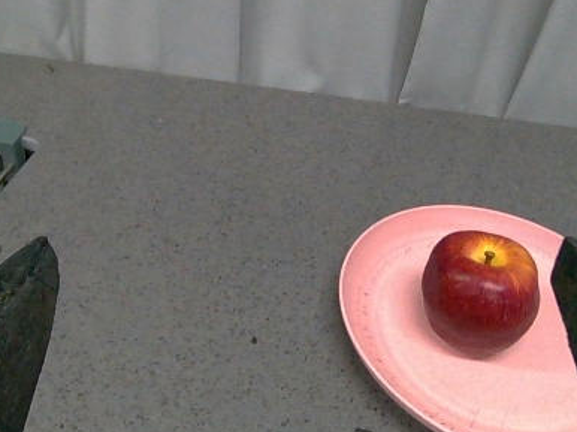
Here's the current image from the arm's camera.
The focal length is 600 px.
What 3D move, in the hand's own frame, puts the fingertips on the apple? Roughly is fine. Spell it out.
Right by six inches, down by eight inches, forward by eight inches
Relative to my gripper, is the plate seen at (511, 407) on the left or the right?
Right
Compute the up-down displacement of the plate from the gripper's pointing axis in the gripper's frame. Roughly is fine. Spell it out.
Down by eleven inches
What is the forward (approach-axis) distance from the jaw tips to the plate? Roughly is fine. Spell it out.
Seven inches
